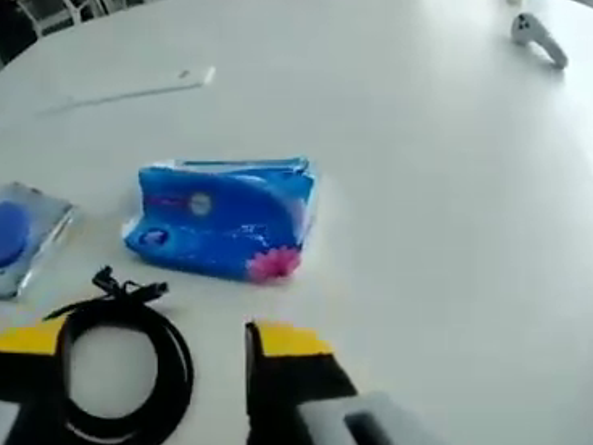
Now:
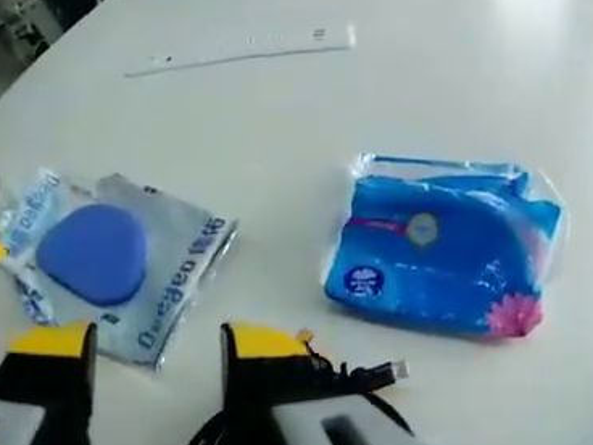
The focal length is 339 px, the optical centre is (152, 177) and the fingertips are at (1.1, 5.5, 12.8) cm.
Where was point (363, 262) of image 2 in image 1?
[156, 226]
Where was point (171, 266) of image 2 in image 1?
[39, 237]
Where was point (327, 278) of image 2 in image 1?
[128, 236]
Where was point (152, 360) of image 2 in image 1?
[15, 293]
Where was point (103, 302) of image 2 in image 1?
out of view
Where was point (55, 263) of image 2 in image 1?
out of view
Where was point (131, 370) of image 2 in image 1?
[6, 304]
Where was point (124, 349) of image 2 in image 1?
[4, 290]
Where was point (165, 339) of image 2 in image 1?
[24, 279]
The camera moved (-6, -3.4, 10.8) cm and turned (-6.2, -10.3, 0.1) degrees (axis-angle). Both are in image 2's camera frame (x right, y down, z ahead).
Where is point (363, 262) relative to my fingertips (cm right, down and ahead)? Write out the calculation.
Match in image 1: (156, 226)
Lens distortion: too large to triangulate
Depth ≈ 14.6 cm
Right of the camera ≈ 10.8 cm
Down from the camera ≈ 4.4 cm
From the fingertips = (right, down, depth) − fingertips = (10.8, 4.4, 14.6) − (1.1, 5.5, 12.8) = (9.7, -1.1, 1.8) cm
Would the fingertips close on that exact spot? no
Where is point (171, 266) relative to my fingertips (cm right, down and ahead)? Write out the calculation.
Match in image 1: (39, 237)
Lens distortion: small
Without the rotation = (39, 237) rotated by (6.2, 10.3, -0.1) degrees = (105, 198)
Parallax in y = 198 − 266 = -68 px
Pixels from centre = 198 − 177 = 21 px
Depth = (focal length × move down − pixels from centre × move ahead) ÷ parallax = (339 × (-3.4) − 21 × 10.8) ÷ (-68) = (-1152.6 − 226.8) ÷ (-68) = -1379.4 ÷ (-68) = 20.3 cm
Right of the camera ≈ 1.1 cm
Down from the camera ≈ 5.5 cm
From the fingertips = (right, down, depth) − fingertips = (1.1, 5.5, 20.3) − (1.1, 5.5, 12.8) = (0.0, 0.0, 7.5) cm
Would the fingertips close on that exact spot? no
